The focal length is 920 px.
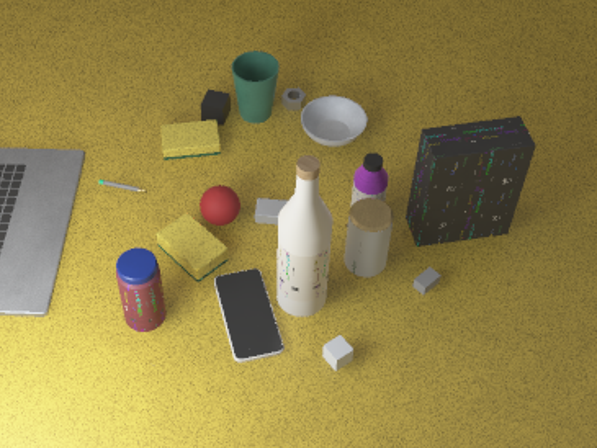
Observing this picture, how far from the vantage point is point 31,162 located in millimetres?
1574

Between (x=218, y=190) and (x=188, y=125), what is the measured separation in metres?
0.21

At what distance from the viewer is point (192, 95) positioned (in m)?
1.71

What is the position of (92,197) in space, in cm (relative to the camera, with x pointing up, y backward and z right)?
(4.6, -154.4, -35.2)

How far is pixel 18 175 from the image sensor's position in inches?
61.12

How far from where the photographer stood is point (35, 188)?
60.47 inches

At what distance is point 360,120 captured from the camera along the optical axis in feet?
5.40

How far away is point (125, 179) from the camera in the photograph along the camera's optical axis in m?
1.57

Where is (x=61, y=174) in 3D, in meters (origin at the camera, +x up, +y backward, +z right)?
(0.086, -1.559, -0.411)

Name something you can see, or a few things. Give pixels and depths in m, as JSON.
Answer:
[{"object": "cup", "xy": [255, 94], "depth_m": 1.599}, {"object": "jar", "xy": [141, 290], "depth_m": 1.288}, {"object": "bottle", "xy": [303, 244], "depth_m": 1.267}, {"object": "can", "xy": [368, 237], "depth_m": 1.375}]

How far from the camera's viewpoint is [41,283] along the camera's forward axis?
4.634ft

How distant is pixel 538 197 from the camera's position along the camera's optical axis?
1574 mm
